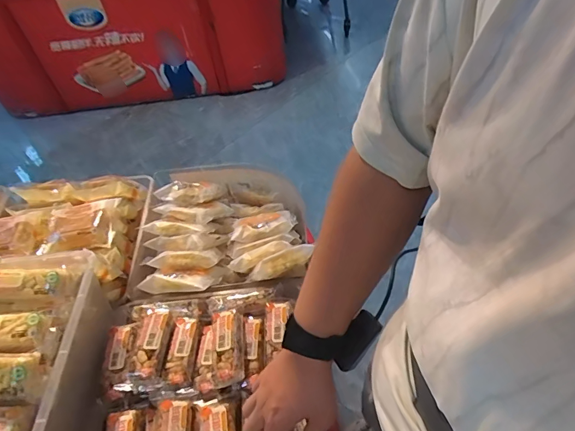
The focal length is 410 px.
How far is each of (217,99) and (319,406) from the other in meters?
2.387

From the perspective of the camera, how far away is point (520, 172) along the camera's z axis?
0.617ft

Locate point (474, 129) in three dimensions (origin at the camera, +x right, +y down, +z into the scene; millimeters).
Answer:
(102, -47, 220)

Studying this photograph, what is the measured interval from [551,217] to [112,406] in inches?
22.40

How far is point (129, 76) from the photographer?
2393mm

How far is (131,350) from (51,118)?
220.1cm

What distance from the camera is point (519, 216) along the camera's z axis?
0.193 m

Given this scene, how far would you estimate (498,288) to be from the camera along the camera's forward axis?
21.2 centimetres

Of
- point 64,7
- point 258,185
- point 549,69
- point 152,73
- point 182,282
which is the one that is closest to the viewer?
point 549,69

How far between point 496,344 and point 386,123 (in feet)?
0.658

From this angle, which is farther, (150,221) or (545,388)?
(150,221)

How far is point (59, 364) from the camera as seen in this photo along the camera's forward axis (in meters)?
0.467

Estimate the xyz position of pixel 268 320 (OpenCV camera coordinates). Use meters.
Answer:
(-0.026, 0.155, 0.584)

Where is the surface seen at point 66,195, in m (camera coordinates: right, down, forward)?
(-0.399, -0.032, 0.774)

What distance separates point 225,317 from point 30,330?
0.230 m

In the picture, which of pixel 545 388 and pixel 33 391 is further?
pixel 33 391

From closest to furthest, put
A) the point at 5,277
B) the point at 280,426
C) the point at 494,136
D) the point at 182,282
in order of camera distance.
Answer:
the point at 494,136
the point at 280,426
the point at 5,277
the point at 182,282

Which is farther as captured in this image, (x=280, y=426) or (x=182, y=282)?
(x=182, y=282)

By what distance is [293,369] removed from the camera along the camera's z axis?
43.5cm

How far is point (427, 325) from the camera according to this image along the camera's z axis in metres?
0.268

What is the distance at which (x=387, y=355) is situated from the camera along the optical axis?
34.8 cm

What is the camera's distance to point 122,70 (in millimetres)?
2369

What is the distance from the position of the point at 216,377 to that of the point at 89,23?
89.14 inches
